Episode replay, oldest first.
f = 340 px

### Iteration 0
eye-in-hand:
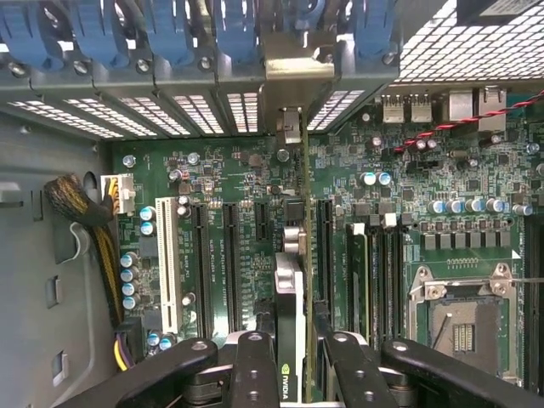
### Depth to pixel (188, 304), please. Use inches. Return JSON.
{"result_in": 8.8}

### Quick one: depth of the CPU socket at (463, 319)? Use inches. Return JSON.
{"result_in": 9.0}

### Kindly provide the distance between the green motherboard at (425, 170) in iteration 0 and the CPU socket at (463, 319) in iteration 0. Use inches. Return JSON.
{"result_in": 4.2}

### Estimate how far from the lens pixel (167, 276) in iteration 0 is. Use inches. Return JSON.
{"result_in": 8.3}


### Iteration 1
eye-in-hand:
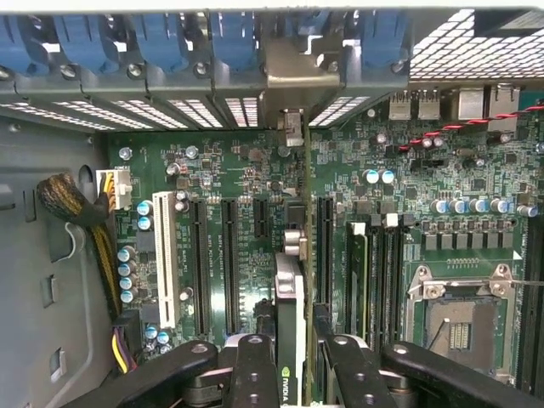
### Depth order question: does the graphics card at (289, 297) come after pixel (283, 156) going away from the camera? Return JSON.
{"result": false}


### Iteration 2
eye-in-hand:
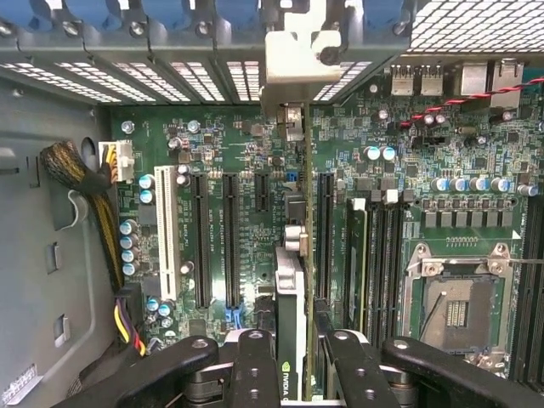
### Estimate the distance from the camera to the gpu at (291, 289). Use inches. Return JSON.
{"result_in": 5.4}


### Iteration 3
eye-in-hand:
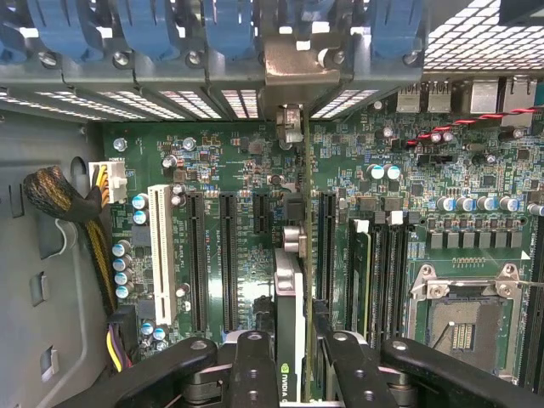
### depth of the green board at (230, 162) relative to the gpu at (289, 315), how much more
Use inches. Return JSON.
{"result_in": 2.8}

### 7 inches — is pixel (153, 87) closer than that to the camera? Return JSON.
{"result": true}

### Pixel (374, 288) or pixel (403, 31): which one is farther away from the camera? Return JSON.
{"result": "pixel (374, 288)"}

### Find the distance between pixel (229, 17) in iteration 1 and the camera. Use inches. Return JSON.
{"result_in": 3.5}

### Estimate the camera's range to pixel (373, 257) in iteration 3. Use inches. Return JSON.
{"result_in": 8.5}


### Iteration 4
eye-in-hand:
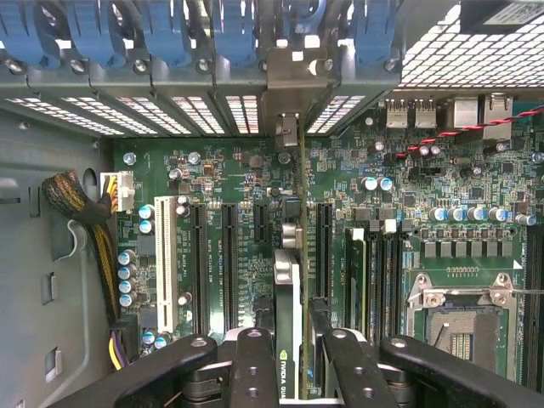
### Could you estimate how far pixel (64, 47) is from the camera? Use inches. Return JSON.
{"result_in": 4.2}

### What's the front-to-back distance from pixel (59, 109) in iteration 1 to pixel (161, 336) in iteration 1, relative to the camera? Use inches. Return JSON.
{"result_in": 3.6}


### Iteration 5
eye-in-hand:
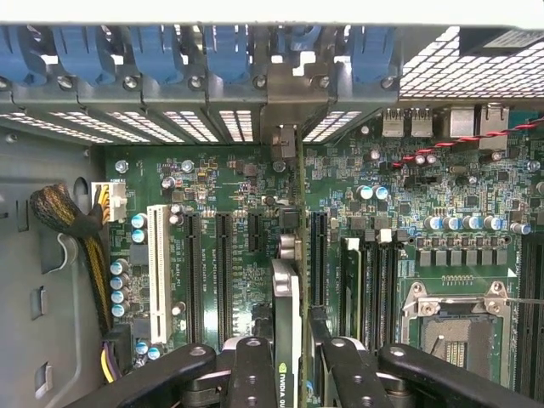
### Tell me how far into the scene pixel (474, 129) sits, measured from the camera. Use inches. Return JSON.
{"result_in": 7.7}

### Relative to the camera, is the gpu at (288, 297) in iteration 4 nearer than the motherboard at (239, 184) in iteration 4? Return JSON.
{"result": true}

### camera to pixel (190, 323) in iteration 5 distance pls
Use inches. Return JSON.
{"result_in": 8.6}

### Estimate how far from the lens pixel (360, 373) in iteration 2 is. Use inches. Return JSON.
{"result_in": 3.3}

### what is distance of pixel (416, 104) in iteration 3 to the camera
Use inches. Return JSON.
{"result_in": 7.4}

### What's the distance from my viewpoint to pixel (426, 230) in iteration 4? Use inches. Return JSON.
{"result_in": 8.8}

